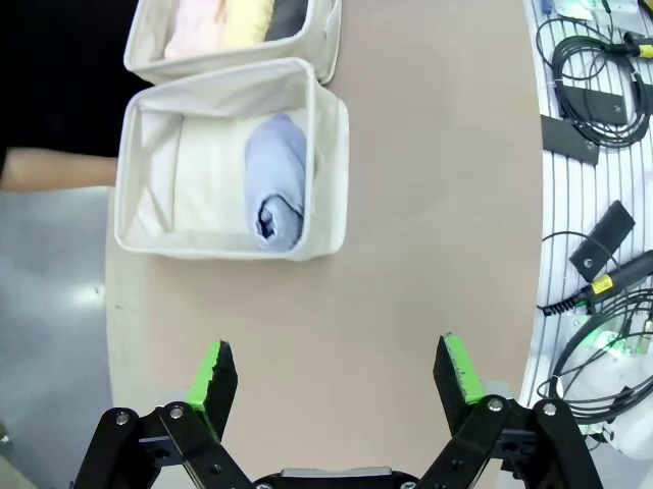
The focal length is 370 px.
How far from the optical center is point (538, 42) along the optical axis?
0.542 meters

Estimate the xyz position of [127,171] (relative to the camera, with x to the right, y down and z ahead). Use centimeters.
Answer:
(-27.4, -10.7, 45.5)

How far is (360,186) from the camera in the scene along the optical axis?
0.485 metres

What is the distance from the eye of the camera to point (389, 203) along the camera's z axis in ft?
1.563

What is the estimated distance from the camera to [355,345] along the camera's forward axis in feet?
1.606

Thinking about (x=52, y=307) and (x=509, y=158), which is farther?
(x=52, y=307)

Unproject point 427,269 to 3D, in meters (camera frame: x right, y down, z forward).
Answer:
(0.132, 0.027, 0.466)

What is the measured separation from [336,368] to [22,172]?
1.902 ft

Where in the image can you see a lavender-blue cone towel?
(278,183)

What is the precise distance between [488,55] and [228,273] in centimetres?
49.5

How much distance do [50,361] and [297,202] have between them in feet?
8.129

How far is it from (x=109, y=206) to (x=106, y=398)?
3.583ft

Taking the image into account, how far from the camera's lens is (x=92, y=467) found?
69 mm

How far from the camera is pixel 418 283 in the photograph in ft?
1.538

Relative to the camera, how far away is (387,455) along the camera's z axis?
479 mm

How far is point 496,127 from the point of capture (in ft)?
1.440

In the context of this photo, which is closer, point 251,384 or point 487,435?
point 487,435

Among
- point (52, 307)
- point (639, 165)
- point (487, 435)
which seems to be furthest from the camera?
point (52, 307)
